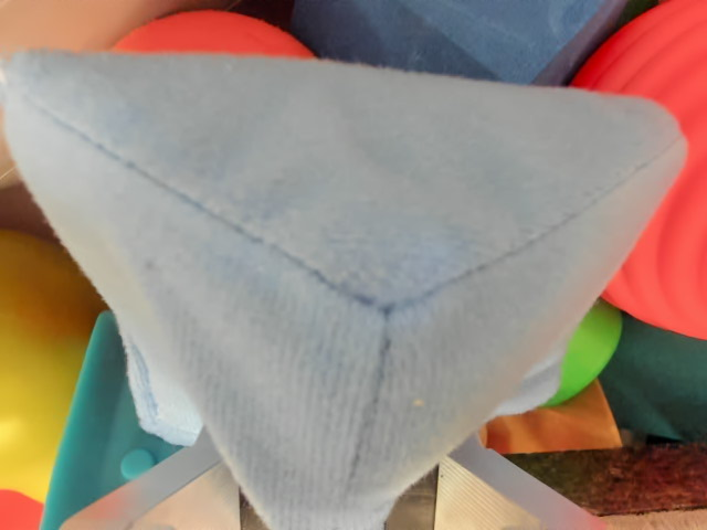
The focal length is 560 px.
Q1. Point <583, 401> or point <463, 488>, which one's closer?
A1. Point <463, 488>, I think.

Q2. Out of point <44, 345> and point <114, 38>, which one is the farther away?
A2. Farther: point <44, 345>

Q3. So how far away from us is point <631, 29> in this picture?
A3. Its depth is about 125 millimeters.

Q4. Judge whether point <615, 501> lies more than 180 millimeters away from the camera.
A4. No.

Q5. Depth to point <631, 392>, please.
A5. I'd say 176 millimeters.

